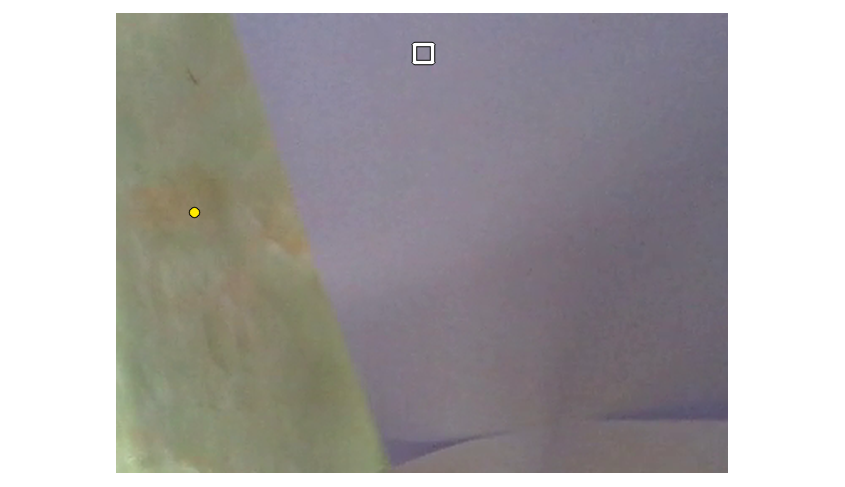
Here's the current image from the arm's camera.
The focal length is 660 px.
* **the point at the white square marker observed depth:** 4.0 inches
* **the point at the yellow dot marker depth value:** 7.1 inches
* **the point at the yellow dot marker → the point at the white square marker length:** 4.0 inches
